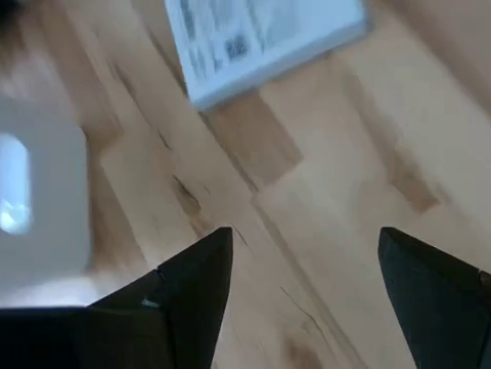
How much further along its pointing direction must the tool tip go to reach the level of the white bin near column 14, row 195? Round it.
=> Roughly 4 in ahead of the tips.
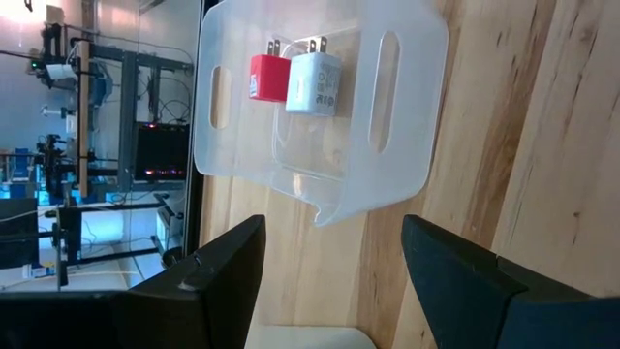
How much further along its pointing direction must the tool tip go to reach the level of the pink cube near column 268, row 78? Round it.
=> Roughly 8 in ahead of the tips.
